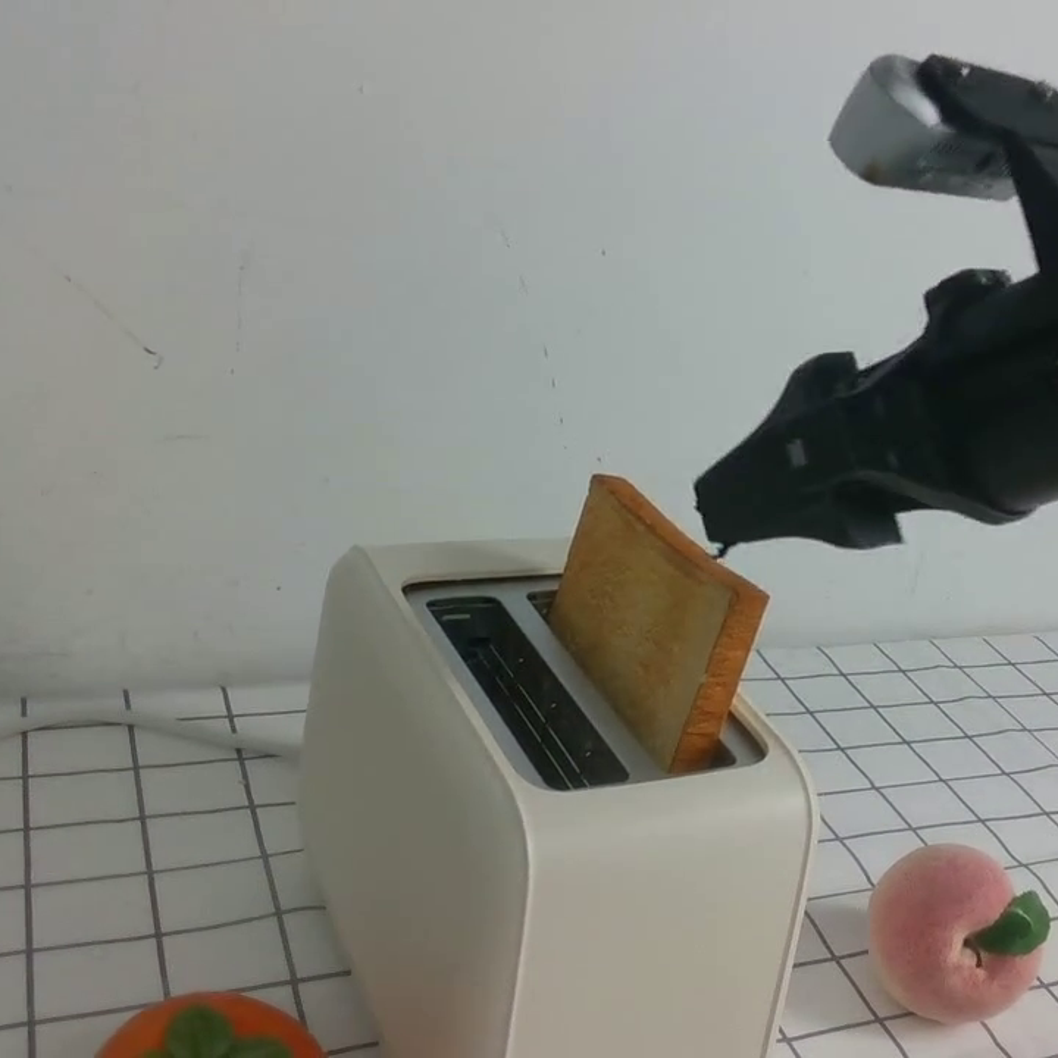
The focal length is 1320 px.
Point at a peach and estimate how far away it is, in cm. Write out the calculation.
Pixel: (957, 935)
Edges: (883, 877), (1022, 993)
Size in the image = sqrt((1022 - 883)**2 + (993 - 877)**2) = 181 px
Real size ~ 7.7 cm
Depth = focal length * real size / size in the image = 1320 * 7.7 / 181 = 56.2 cm
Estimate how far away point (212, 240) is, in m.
0.664
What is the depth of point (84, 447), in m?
0.683
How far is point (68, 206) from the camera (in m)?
0.633
